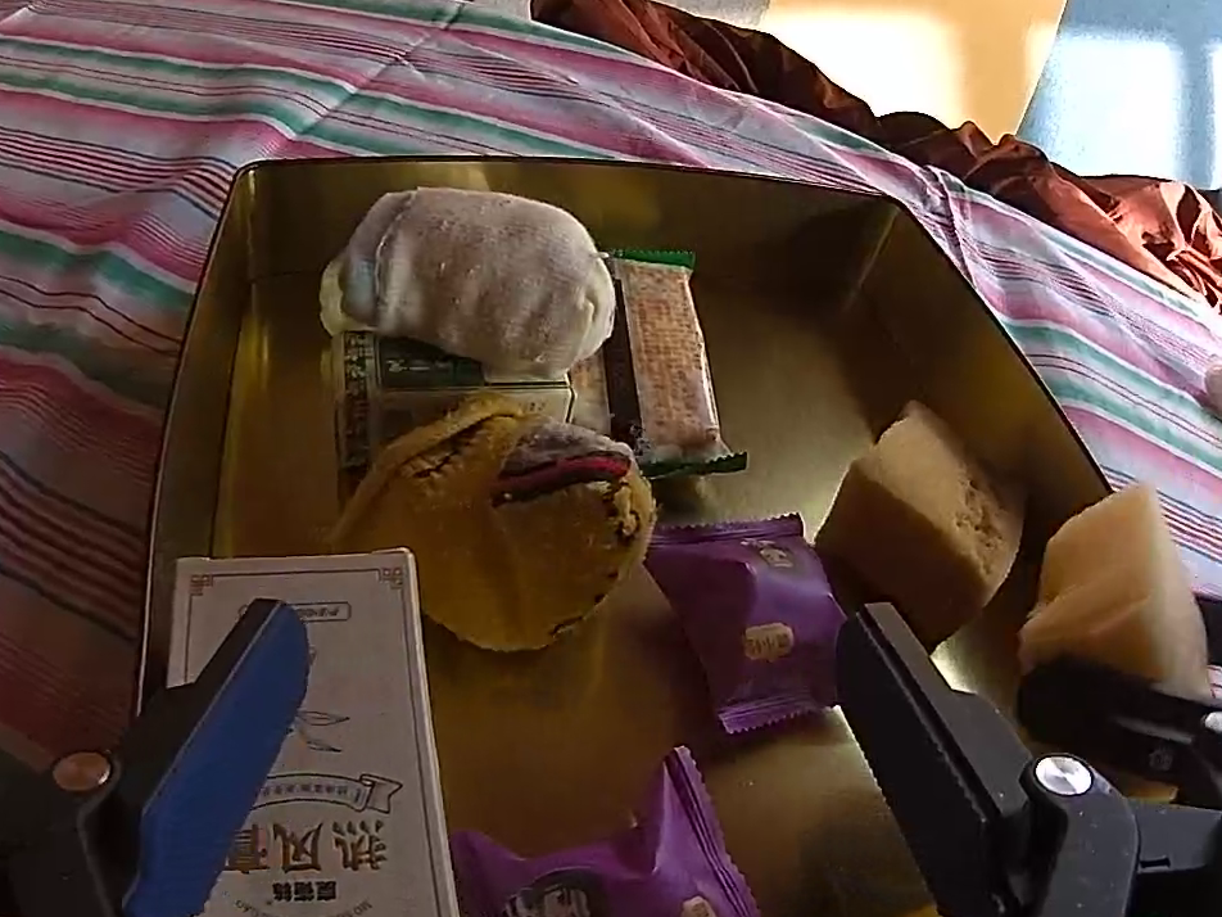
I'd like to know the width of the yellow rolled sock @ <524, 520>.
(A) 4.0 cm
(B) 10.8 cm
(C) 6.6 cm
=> (C)
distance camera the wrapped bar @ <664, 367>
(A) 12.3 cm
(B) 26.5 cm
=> (B)
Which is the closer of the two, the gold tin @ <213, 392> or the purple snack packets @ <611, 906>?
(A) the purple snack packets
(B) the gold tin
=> (A)
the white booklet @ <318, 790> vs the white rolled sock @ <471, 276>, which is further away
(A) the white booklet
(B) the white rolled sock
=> (B)
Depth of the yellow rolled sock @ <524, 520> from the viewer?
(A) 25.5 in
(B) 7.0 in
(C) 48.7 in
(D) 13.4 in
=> (B)
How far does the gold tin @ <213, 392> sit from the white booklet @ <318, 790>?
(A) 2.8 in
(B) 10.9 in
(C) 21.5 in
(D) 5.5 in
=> (D)
